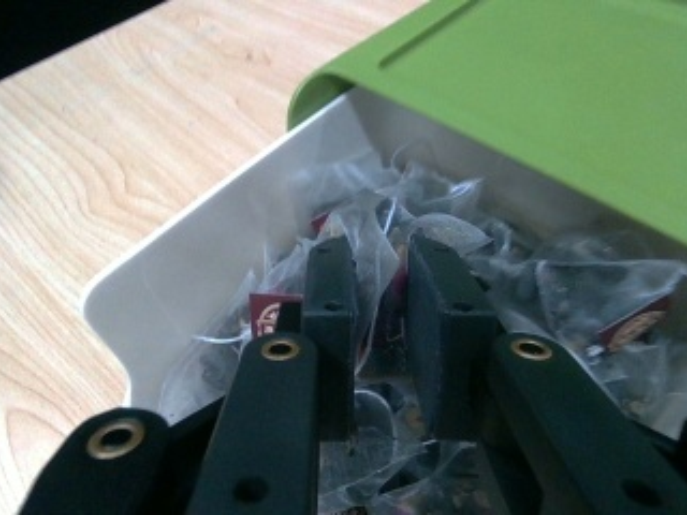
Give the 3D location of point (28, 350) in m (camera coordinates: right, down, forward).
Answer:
(-0.162, 0.048, 0.235)

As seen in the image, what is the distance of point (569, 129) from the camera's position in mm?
133

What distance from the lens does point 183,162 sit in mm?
316

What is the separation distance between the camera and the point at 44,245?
0.904 feet

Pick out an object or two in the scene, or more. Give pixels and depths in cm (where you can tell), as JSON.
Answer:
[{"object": "tea bag", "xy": [372, 243]}, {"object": "white box", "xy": [187, 262], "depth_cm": 14.2}]

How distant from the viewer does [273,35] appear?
41.1 centimetres

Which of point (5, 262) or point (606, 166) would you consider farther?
point (5, 262)

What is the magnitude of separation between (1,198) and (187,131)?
130 millimetres

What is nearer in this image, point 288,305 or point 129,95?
point 288,305

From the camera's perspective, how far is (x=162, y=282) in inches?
5.43

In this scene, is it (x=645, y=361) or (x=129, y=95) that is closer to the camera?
(x=645, y=361)

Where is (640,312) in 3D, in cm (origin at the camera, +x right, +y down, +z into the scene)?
(7.6, 1.4, 12.1)

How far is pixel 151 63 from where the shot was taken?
1.285 ft

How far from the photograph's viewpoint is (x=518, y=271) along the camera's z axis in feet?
0.407

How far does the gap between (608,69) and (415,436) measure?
0.426 ft

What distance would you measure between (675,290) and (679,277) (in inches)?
0.68

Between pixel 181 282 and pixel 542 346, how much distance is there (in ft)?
0.352

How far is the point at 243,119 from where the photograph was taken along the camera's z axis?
34.1cm
